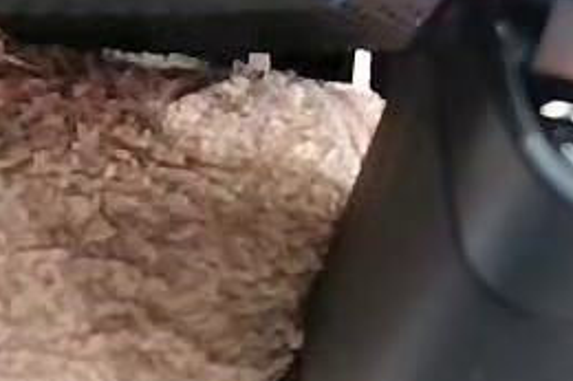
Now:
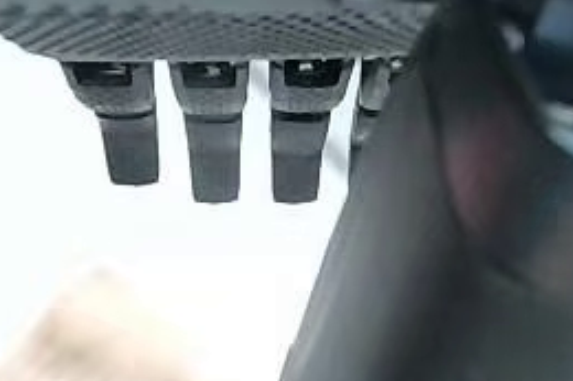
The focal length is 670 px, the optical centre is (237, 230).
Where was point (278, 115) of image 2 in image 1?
moved
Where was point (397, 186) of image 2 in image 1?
on the gripper
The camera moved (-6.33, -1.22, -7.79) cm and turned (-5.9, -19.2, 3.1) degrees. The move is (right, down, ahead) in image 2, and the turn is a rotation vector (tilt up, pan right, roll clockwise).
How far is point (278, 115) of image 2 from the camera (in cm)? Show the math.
In image 1: it moved, so can't triangulate
Depth by eye ≈ 13.9 cm
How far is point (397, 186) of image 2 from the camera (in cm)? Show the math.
In image 1: it moves with the camera, so can't triangulate
Depth by eye ≈ 7.5 cm
